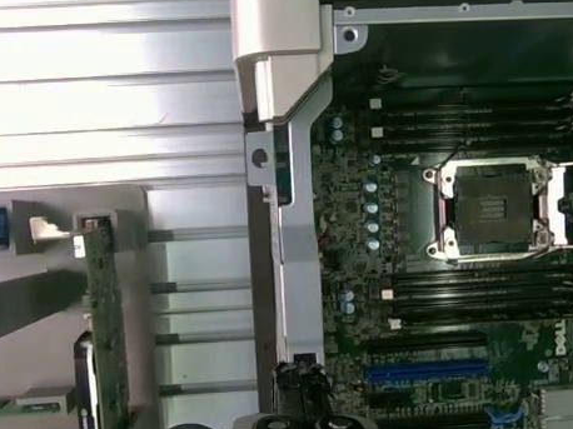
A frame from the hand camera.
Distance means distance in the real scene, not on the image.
[request] how far between the spot at pixel (569, 293) and the spot at pixel (76, 49)
Round it.
[reply] 0.41 metres
[request] Using depth, how far is the spot at pixel (202, 358) from the spot at pixel (49, 428)? Round it.
[reply] 0.13 metres
[request] How far does the spot at pixel (99, 268) lie from the point of view of this shot? Round it.
[reply] 0.30 metres
[request] Estimate how far from the lens the spot at pixel (49, 428) is. Round it.
[reply] 0.36 metres
[request] please estimate depth for the spot at pixel (76, 49)
Round it.
[reply] 0.37 metres
